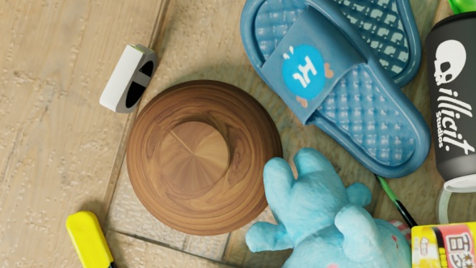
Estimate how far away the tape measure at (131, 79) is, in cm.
66.9
